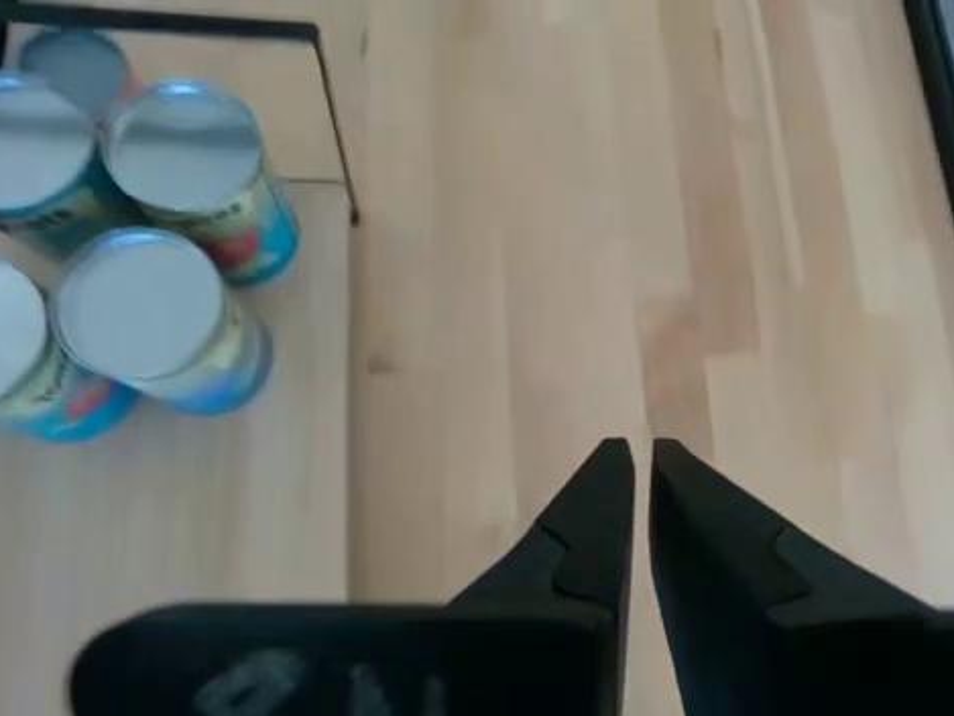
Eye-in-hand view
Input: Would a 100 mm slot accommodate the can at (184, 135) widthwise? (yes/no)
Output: Yes
